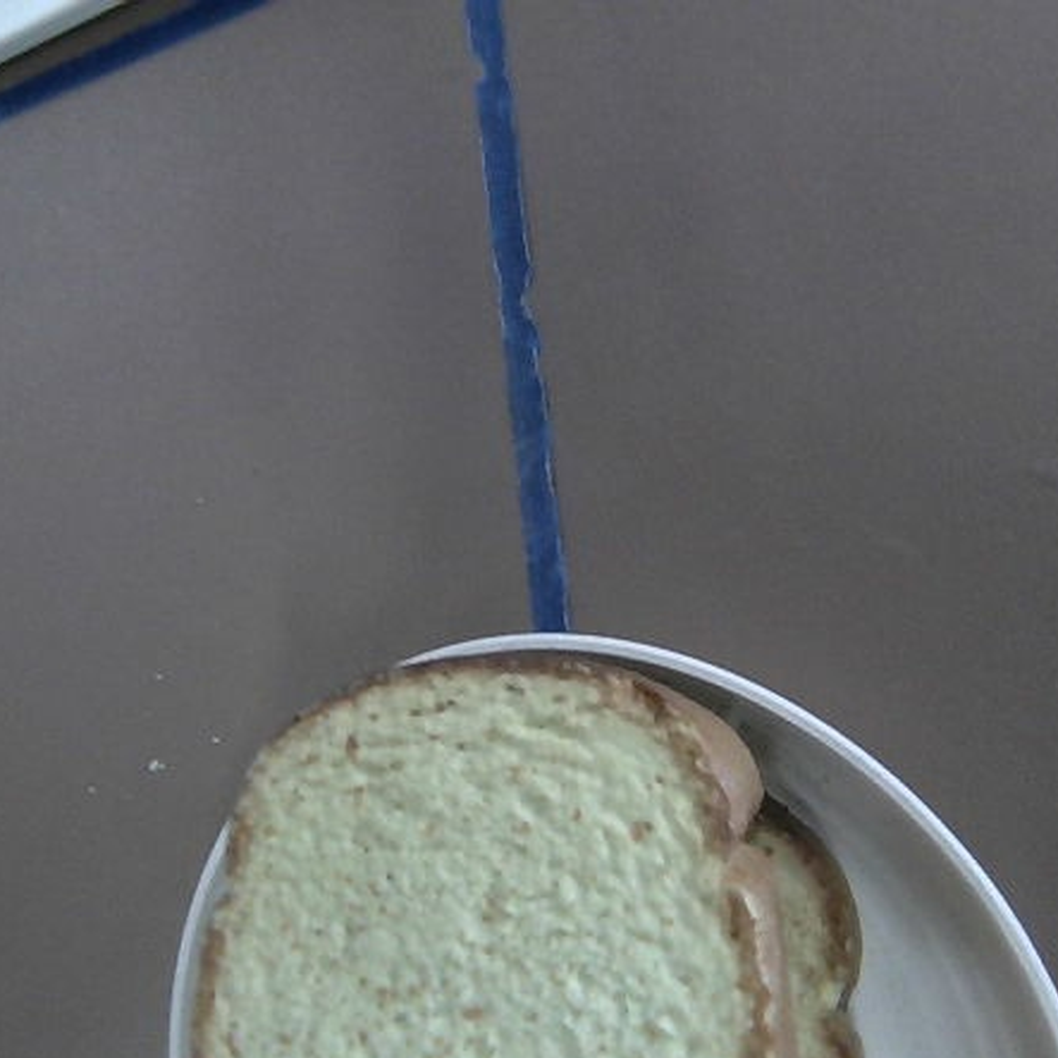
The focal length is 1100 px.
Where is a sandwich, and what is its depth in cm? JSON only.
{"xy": [524, 908], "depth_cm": 19.0}
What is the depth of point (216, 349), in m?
0.30
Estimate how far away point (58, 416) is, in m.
0.33
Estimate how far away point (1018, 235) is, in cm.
22.0
